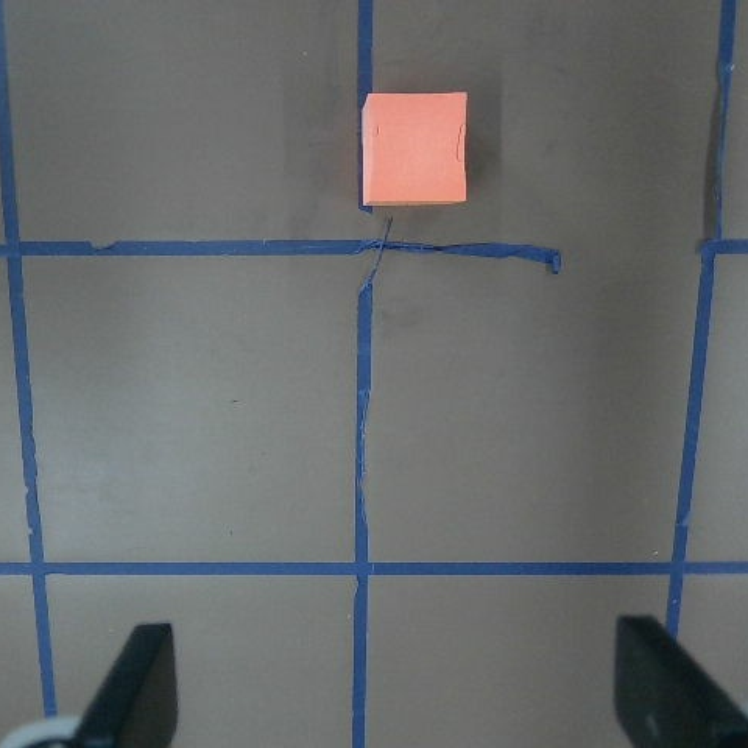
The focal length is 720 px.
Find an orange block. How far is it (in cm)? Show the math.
Position in the image: (412, 131)
Edges: (414, 95), (416, 204)
Size in pixels = √((416 - 414)² + (204 - 95)²) = 109 px
True size ≈ 6.3 cm
Distance = focal length × true size / size in pixels = 720 × 6.3 / 109 = 41.6 cm
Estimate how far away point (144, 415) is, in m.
0.523
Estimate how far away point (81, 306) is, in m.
0.509
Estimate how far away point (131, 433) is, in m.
0.526
